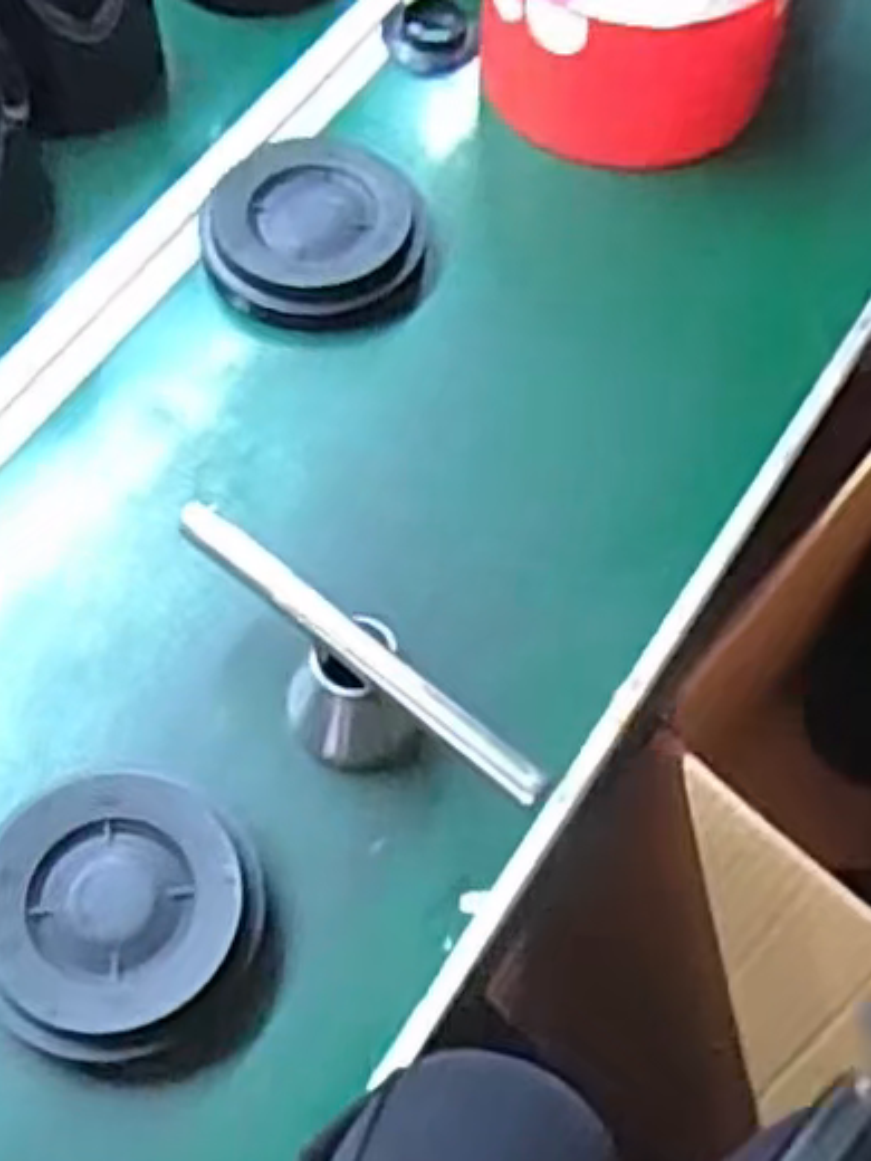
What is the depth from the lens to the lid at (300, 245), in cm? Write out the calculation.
Opposite edges: (198, 233), (428, 233)
Physical size across the line of sight ≈ 12.5 cm
Apparent size = 428 − 198 = 230 px
Focal length ≈ 1450 px
Depth = focal length × physical size ÷ apparent size = 1450 × 12.5 ÷ 230 = 78.8 cm
